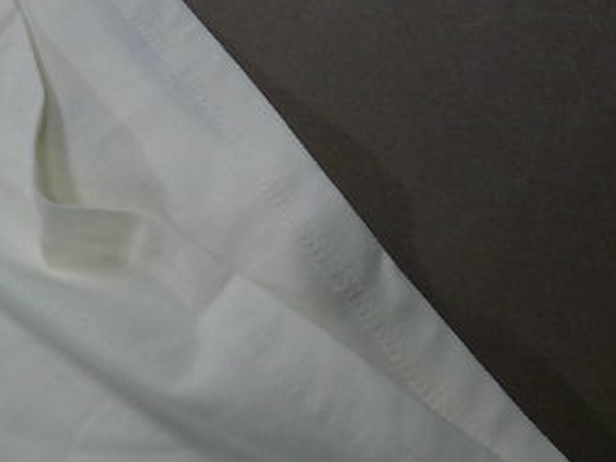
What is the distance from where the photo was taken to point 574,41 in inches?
9.97

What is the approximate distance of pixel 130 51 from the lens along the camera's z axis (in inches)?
12.32

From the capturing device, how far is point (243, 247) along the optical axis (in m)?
0.277

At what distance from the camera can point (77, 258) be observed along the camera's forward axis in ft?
0.981

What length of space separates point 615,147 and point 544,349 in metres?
0.059

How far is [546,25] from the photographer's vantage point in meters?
0.258

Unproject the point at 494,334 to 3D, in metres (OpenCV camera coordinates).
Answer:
(0.053, 0.030, 0.249)

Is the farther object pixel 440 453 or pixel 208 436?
pixel 208 436

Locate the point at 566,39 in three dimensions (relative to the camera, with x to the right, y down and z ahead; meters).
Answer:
(0.075, -0.055, 0.254)

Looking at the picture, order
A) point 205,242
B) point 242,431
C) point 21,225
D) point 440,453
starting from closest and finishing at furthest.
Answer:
point 440,453, point 242,431, point 205,242, point 21,225

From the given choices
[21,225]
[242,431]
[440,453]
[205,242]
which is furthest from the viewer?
[21,225]

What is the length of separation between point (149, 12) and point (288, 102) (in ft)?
0.229

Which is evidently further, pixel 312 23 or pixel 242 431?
pixel 312 23

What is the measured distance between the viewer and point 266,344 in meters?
0.250

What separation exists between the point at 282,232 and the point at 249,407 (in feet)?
0.188

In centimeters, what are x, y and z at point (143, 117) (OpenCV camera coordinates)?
(-5.9, -4.0, 30.4)

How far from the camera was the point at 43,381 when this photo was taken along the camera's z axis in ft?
0.995

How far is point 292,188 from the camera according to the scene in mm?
274

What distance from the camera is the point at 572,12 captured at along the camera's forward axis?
255mm

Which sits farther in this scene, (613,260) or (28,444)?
(28,444)

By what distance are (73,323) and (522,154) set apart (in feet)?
0.489

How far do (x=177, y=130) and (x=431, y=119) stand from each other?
89 mm

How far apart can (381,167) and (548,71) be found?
56 mm
